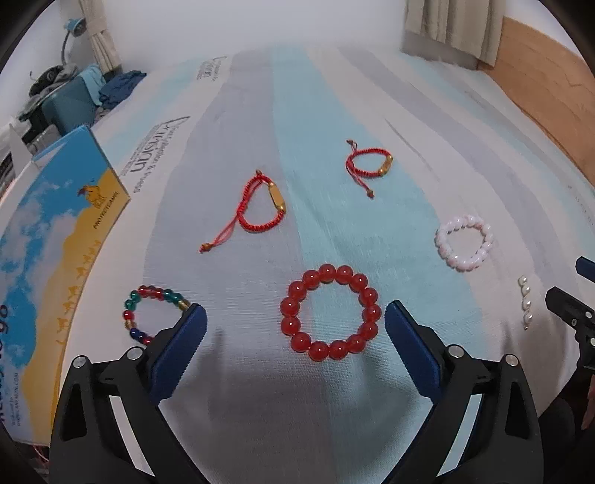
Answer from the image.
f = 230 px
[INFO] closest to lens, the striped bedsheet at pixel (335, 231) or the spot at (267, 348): spot at (267, 348)
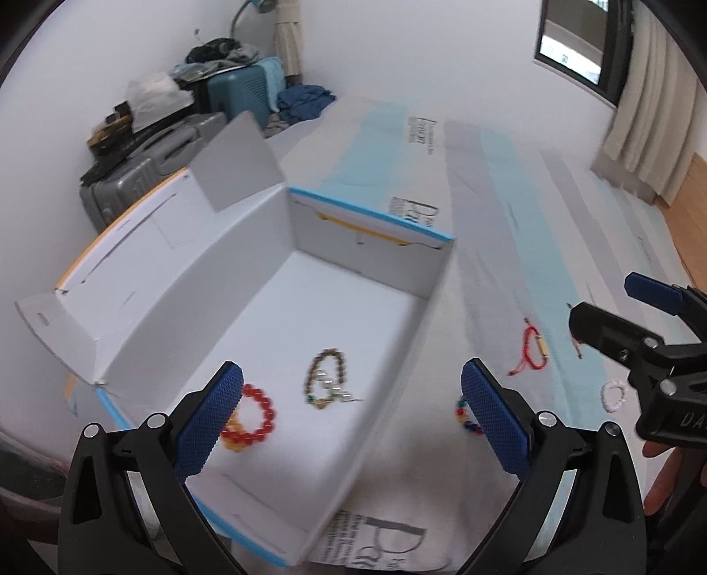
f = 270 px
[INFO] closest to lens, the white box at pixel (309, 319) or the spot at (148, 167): white box at pixel (309, 319)
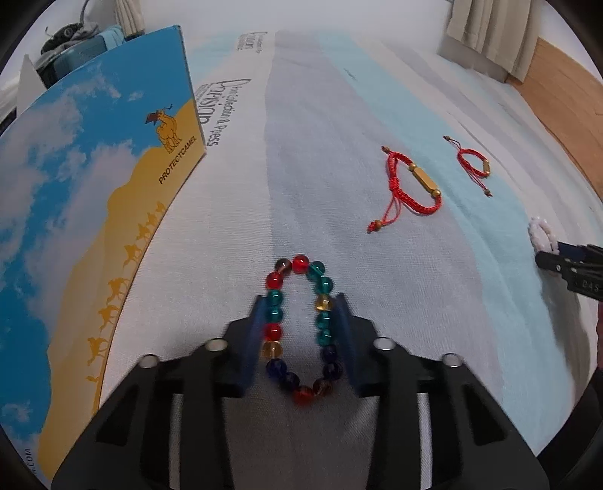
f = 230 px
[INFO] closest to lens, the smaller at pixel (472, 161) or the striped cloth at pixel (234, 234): striped cloth
